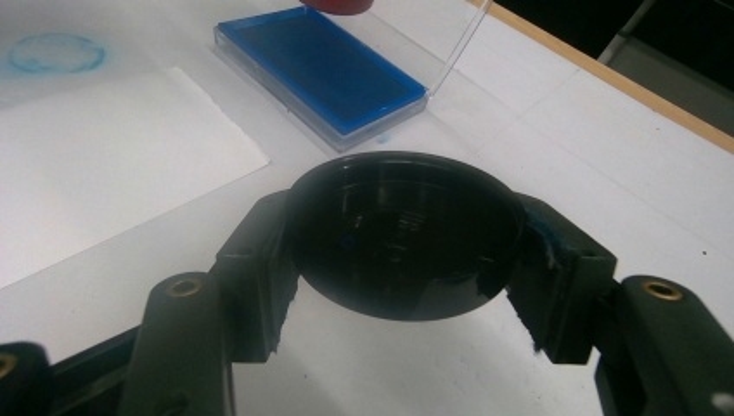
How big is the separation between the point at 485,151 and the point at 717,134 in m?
0.322

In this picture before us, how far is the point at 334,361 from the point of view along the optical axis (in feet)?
0.508

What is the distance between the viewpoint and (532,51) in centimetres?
38.7

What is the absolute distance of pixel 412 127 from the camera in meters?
0.263

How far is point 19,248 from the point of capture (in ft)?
0.510

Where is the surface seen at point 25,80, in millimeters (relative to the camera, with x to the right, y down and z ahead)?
(-195, -72, 213)

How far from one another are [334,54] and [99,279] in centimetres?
20.4

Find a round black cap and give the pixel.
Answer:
[402, 234]

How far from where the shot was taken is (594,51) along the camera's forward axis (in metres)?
1.478

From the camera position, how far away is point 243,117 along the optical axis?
233 mm

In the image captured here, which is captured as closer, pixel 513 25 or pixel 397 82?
pixel 397 82

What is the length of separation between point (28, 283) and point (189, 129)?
0.107 meters

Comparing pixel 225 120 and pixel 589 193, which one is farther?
pixel 589 193

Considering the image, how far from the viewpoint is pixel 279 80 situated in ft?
0.793

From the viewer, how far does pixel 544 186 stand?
0.255 m

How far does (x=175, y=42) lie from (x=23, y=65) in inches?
3.43

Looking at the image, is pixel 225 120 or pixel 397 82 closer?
pixel 225 120

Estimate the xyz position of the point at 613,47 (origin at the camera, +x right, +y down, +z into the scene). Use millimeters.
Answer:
(936, -605, 1412)
